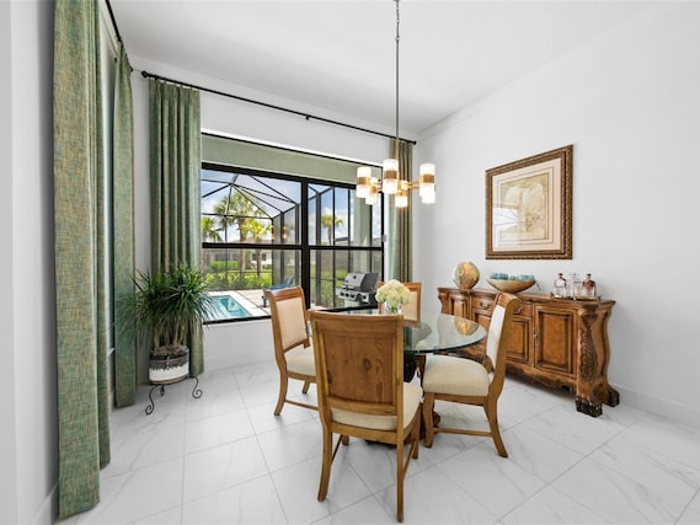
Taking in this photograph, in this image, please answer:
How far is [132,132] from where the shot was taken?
2.64m

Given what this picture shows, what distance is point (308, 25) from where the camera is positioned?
2431 millimetres

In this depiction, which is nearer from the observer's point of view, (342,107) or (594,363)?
(594,363)

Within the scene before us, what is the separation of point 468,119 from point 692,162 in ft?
7.08

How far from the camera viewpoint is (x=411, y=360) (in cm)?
201

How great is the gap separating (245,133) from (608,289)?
3.73 m

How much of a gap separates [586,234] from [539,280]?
23.1 inches

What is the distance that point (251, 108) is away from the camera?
3376mm

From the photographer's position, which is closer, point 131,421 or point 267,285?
point 131,421

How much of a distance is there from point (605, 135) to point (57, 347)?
3.82 metres

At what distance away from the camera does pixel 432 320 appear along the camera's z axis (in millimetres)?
2427

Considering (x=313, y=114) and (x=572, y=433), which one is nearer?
(x=572, y=433)

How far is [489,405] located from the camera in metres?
1.74

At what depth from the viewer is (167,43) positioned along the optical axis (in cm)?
273

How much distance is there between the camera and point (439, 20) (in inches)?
90.5

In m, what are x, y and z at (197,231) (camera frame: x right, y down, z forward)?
(-1.46, -0.30, 3.05)

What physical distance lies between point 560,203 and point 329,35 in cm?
249

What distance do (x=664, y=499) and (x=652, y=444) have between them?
0.57 metres

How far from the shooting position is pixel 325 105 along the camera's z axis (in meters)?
3.67

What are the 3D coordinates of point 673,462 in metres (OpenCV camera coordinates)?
(1.83, 1.13, 1.64)

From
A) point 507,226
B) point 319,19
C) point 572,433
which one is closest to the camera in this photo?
point 572,433

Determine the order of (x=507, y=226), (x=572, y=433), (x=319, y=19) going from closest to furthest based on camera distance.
(x=572, y=433)
(x=319, y=19)
(x=507, y=226)

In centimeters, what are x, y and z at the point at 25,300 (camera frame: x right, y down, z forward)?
(-125, 15, 126)
